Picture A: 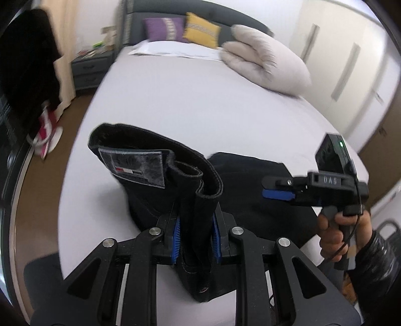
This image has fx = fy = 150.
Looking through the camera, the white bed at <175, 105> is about 493mm away.
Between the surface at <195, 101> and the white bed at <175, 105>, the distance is 84mm.
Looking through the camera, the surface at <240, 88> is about 772mm away.
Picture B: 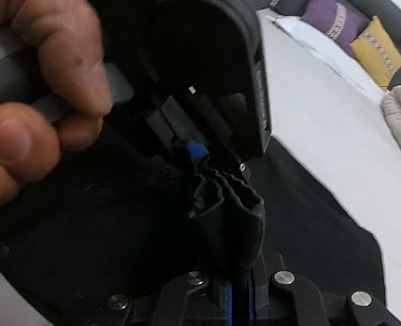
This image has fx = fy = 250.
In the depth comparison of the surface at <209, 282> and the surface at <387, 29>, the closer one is the surface at <209, 282>.
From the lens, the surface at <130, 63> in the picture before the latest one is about 773mm away.
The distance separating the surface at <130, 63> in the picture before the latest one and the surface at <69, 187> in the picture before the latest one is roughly 904mm.
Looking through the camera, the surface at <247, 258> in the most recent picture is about 79mm away.
